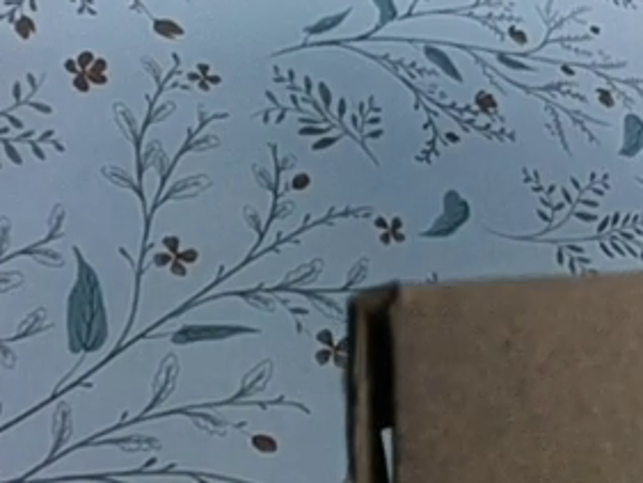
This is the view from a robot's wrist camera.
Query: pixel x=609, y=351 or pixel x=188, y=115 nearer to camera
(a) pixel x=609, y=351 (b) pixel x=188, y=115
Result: a
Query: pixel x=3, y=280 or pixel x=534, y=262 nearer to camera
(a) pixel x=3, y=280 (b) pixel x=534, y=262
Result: a
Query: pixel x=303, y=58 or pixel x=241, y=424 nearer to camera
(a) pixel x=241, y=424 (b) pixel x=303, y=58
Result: a
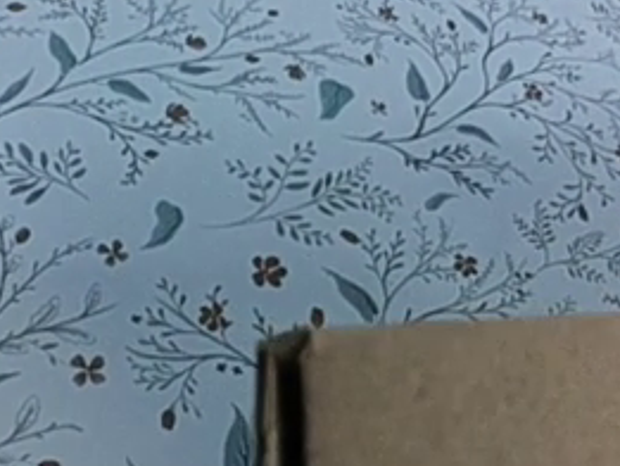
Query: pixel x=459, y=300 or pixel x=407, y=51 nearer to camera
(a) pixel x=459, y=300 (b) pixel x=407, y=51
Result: a
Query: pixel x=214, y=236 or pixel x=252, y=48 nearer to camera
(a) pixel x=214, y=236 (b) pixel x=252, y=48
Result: a
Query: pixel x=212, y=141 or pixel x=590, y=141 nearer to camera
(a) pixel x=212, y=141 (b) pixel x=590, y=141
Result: a
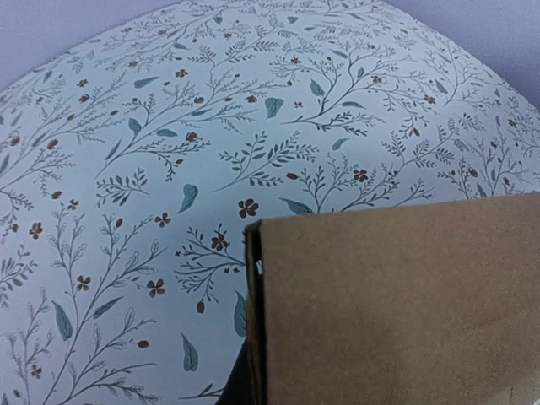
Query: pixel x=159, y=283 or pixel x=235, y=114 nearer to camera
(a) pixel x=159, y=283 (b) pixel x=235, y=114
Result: a
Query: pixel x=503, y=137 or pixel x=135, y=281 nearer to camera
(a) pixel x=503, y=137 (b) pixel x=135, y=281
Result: b
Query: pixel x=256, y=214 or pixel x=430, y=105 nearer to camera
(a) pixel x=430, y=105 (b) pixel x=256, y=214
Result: b
